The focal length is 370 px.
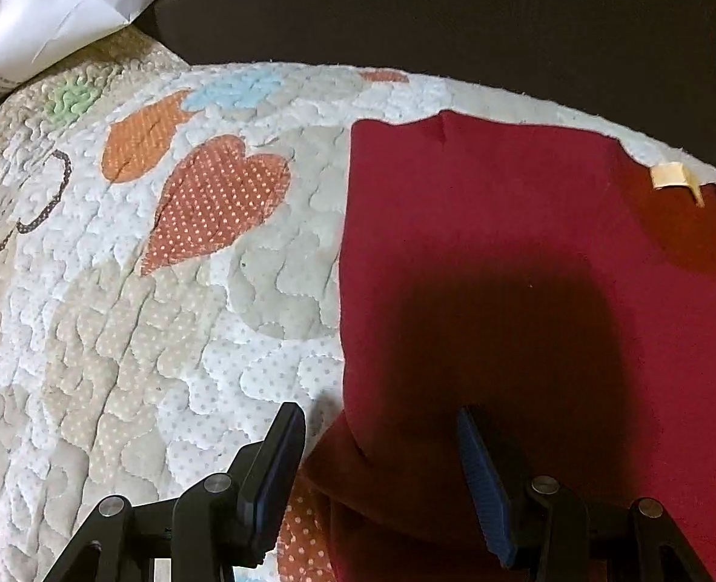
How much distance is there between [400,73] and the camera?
0.886 ft

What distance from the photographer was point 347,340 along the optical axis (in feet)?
0.47

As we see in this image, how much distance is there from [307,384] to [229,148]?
0.517ft

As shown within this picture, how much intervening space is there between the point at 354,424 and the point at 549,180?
0.15m

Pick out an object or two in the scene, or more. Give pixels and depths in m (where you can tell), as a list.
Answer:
- heart-patterned quilt (142, 324): 0.160 m
- white paper bag (39, 8)
- dark cushion (475, 20): 0.238 m
- dark red shirt (596, 324): 0.132 m

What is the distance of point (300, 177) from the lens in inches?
7.68

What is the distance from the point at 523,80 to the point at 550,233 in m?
0.20

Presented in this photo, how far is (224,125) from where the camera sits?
0.23 meters

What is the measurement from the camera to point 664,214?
157mm

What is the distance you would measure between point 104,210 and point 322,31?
242 mm

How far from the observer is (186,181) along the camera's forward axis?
0.20m

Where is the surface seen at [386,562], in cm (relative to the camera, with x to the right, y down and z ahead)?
(0.8, 9.2, 10.2)

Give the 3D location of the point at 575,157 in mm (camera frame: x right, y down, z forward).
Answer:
(119, -78, 174)

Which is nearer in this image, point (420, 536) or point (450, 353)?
point (420, 536)

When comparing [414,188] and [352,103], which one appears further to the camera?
[352,103]

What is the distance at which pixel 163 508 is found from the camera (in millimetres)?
70

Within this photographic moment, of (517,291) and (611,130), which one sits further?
(611,130)

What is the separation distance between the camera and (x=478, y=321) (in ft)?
0.45
